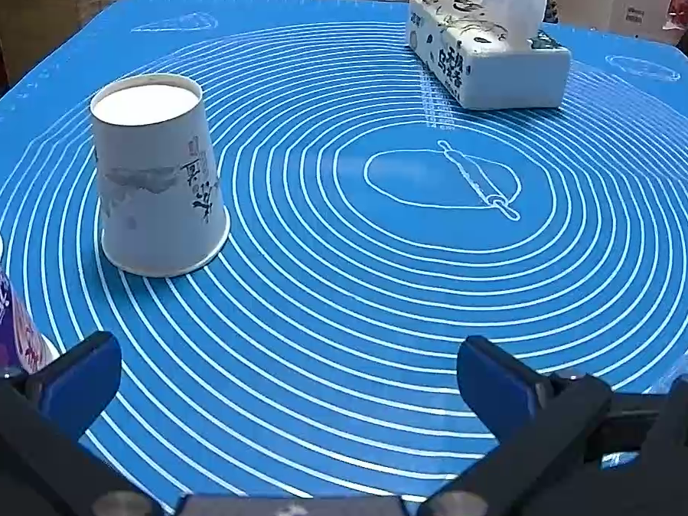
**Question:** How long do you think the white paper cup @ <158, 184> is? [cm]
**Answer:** 9.7

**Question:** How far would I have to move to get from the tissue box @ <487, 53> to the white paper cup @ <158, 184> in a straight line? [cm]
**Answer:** 25.5

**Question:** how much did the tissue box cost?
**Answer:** the photo doesn't show what it cost, so i can't tell.

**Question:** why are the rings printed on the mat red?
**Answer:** they aren't red, the rings on the mat are white.

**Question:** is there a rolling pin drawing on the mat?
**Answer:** yes, there is

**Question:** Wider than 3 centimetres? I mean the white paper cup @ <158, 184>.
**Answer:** yes

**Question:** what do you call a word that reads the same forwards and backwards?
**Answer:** a palindrome

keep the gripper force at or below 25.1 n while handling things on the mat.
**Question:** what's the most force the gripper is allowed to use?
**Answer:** 25.1 n

